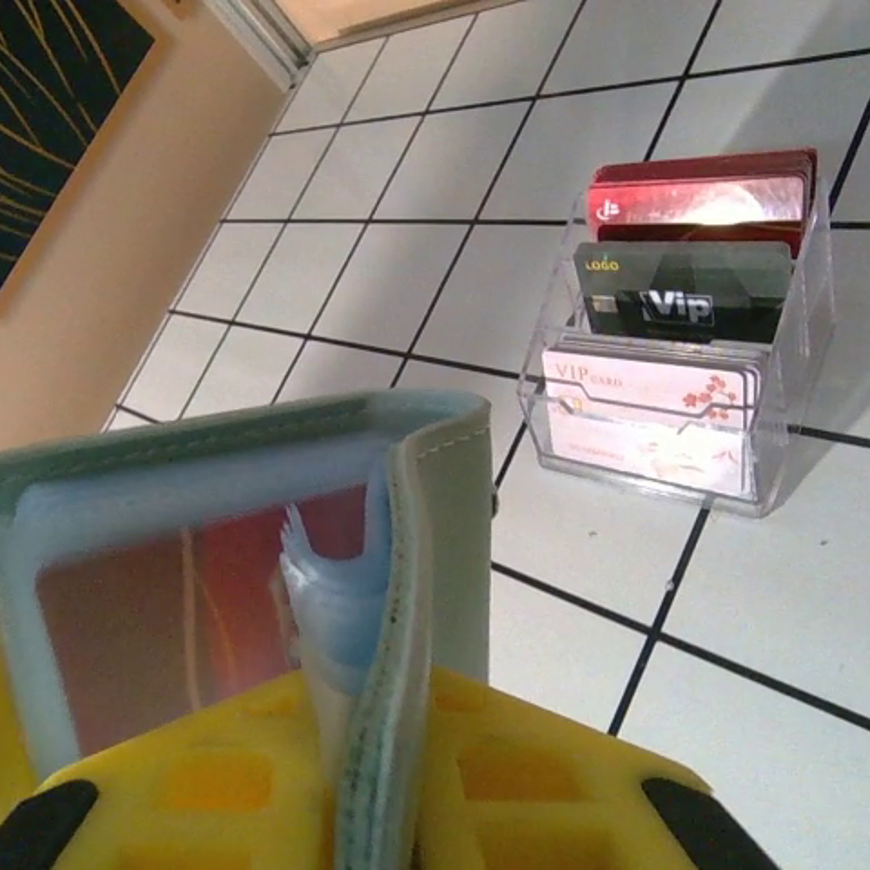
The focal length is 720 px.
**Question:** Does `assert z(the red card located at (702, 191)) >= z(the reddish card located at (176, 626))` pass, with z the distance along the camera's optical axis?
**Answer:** yes

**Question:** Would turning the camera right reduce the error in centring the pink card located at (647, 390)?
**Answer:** yes

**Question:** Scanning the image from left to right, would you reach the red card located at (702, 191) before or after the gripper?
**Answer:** after

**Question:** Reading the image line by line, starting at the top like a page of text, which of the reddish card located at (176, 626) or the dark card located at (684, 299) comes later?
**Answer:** the reddish card

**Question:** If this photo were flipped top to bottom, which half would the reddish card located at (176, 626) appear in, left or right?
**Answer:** left

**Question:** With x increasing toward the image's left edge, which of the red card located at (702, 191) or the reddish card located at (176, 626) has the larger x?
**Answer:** the reddish card

